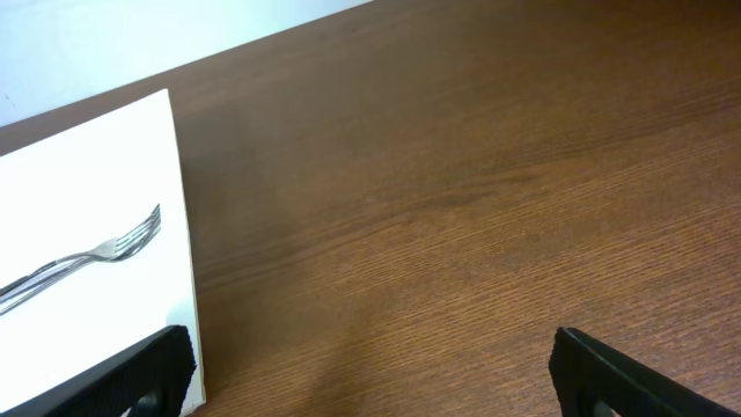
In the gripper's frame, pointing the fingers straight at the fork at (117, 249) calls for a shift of 21 centimeters left and 9 centimeters down.
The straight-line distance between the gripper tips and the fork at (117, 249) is 30 centimeters.
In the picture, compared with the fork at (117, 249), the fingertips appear lower.
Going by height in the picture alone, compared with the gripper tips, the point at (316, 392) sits lower.
